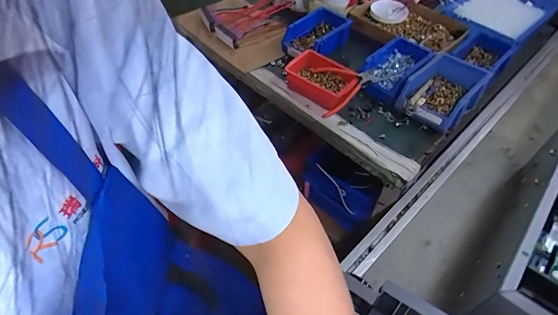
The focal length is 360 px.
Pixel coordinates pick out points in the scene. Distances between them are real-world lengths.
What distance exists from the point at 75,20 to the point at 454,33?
943 millimetres

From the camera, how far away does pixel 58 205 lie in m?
0.198

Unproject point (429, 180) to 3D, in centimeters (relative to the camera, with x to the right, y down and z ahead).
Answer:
(29.8, 4.5, 72.4)

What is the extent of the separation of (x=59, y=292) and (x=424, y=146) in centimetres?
69.6

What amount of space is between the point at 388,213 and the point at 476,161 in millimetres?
225

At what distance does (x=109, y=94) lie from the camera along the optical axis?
20.3 centimetres

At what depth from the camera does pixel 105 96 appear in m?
0.203

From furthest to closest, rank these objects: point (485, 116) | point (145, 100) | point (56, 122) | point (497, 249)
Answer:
point (485, 116) > point (497, 249) > point (145, 100) > point (56, 122)

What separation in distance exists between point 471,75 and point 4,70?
82.7 cm

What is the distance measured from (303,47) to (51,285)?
82.1cm

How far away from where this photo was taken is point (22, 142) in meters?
0.176

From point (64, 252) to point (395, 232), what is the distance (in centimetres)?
58.1

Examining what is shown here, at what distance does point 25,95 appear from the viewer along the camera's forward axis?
17.5cm

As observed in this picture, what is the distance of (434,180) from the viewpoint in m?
0.725

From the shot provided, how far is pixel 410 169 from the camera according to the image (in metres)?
0.707

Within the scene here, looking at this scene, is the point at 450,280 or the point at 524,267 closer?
the point at 524,267

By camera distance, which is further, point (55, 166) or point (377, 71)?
point (377, 71)

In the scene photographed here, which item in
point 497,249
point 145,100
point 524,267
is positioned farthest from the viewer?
point 497,249

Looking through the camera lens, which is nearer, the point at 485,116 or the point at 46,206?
the point at 46,206

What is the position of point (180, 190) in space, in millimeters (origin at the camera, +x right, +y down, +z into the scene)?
(-66, 22, 241)

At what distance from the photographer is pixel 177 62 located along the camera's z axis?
223 millimetres

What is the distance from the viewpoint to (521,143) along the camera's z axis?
2.557 feet

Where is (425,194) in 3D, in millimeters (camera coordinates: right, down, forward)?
(287, 74, 716)
